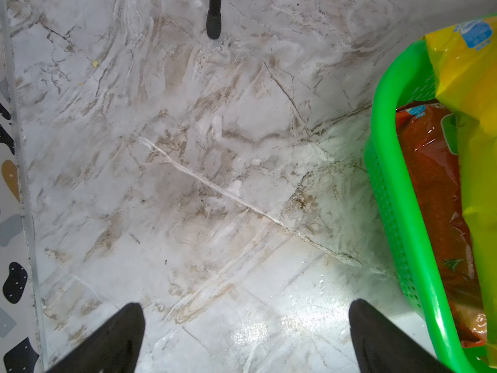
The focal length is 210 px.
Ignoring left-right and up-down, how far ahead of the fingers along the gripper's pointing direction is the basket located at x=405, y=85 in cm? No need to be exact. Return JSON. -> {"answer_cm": 11}
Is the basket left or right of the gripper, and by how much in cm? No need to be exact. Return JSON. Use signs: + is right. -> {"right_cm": 12}
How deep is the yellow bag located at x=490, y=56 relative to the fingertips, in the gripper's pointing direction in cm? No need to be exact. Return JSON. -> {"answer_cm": 9}
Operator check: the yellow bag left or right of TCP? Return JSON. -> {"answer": "right"}
